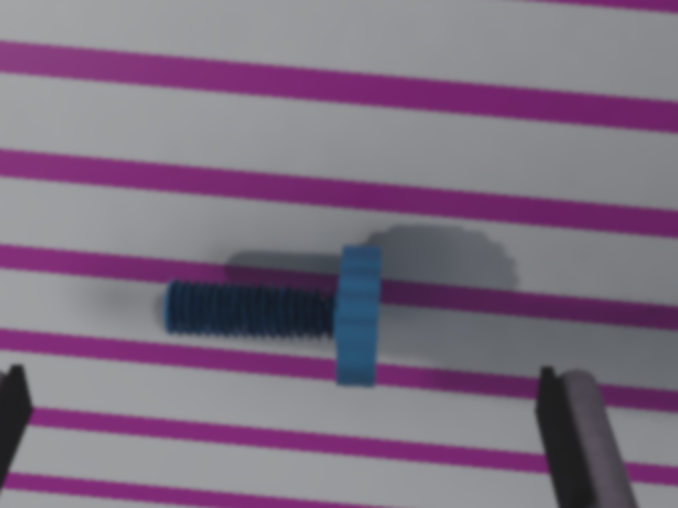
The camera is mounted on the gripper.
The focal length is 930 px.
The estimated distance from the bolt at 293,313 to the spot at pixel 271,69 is 4 cm.
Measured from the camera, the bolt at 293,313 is 16 cm away.
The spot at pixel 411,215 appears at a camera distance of 16 cm.
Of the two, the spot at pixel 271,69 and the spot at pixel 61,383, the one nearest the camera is the spot at pixel 271,69.
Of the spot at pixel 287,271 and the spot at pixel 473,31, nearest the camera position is the spot at pixel 473,31.
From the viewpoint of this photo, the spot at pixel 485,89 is 15 cm away.
